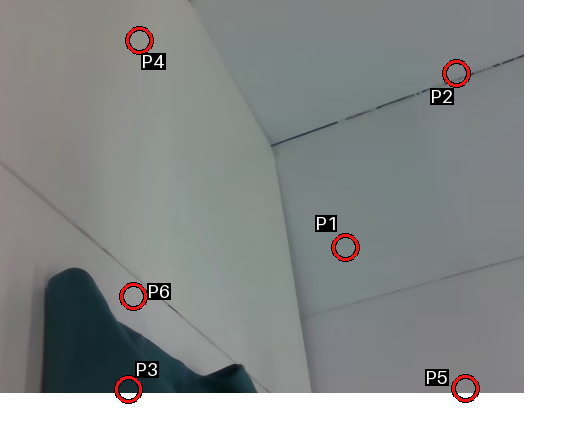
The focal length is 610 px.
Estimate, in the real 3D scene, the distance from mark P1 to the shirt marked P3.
732 millimeters
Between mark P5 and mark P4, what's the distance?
636 millimeters
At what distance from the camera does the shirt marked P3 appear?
350 millimeters
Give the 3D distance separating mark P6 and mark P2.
836 millimeters
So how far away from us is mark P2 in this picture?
1117 millimeters
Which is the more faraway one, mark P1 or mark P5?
mark P1
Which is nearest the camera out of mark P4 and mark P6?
mark P6
